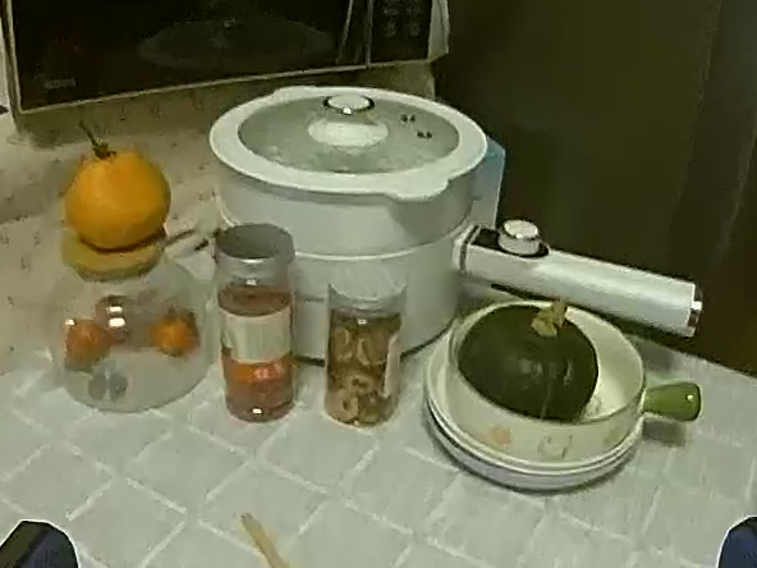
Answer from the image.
<question>I'd like to know the width of the green squash. Measure in inches. Leave out the unit.</question>
<answer>4</answer>
